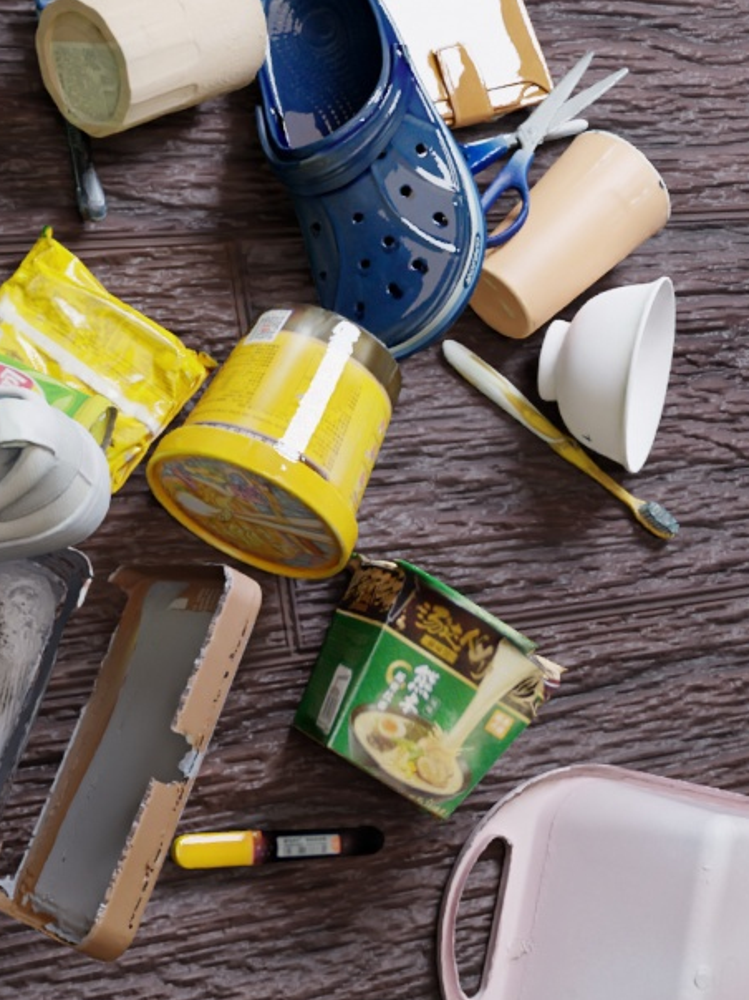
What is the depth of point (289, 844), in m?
0.826
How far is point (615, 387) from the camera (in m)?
0.890
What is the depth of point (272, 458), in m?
0.776
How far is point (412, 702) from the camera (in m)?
0.777
